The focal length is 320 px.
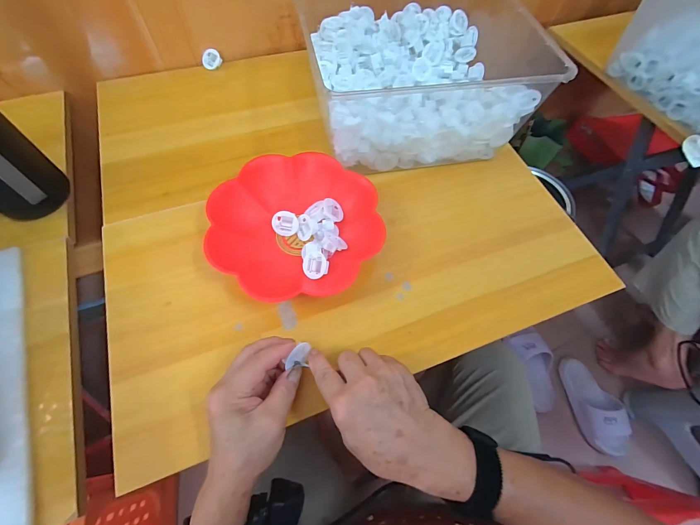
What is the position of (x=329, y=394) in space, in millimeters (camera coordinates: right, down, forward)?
(-17, 110, 265)

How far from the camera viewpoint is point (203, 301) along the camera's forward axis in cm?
35.7

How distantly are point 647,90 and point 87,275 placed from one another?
35.71 inches

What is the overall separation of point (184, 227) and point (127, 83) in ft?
1.06

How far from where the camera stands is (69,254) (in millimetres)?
381

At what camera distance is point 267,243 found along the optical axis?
1.279ft

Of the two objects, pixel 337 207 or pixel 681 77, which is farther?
pixel 681 77

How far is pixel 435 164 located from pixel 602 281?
0.881 ft

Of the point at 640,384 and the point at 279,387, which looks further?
the point at 640,384

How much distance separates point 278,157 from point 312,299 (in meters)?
0.19

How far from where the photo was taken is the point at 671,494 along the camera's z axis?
0.63m

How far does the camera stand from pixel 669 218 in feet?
3.00

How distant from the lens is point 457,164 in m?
0.49

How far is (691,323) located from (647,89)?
1.497 ft

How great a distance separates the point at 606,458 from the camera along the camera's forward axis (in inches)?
29.68

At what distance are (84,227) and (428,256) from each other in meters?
0.45

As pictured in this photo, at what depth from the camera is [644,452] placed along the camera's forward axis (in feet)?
2.50

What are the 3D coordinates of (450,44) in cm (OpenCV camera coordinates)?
(16.5, -35.8, 52.1)

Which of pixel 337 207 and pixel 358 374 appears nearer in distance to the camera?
pixel 358 374

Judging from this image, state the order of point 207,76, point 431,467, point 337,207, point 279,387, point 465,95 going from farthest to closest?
point 207,76
point 465,95
point 337,207
point 279,387
point 431,467

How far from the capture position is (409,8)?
0.51 meters

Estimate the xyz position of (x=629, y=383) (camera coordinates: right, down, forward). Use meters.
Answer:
(0.709, 0.306, 0.804)

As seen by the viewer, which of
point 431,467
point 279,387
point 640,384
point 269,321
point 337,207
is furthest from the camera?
point 640,384
